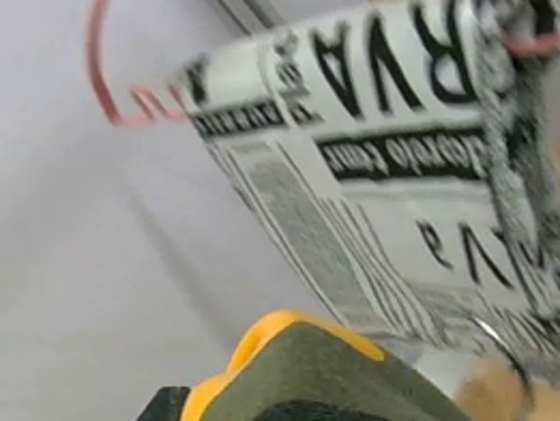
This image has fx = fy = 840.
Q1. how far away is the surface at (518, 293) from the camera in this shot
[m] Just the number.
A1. 0.464

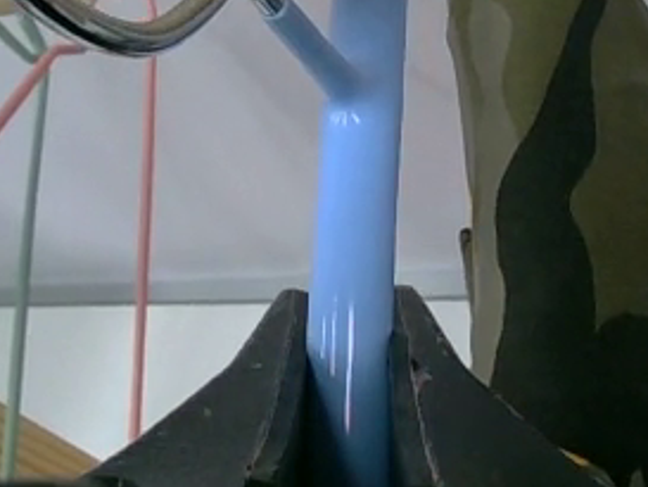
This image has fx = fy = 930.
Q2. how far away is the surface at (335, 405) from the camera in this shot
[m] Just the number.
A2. 0.111

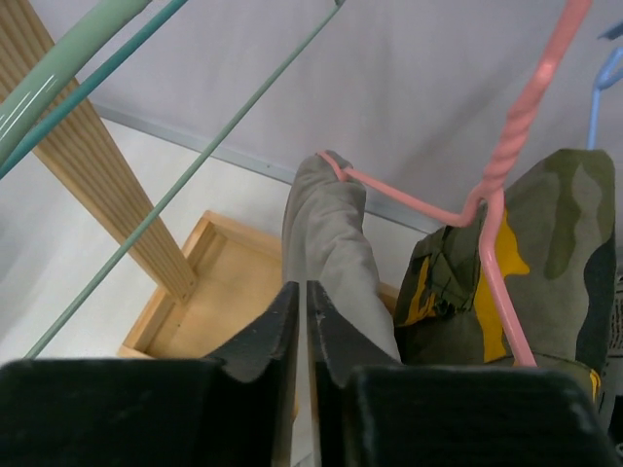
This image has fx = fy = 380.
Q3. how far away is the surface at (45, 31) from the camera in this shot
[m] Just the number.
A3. 0.203

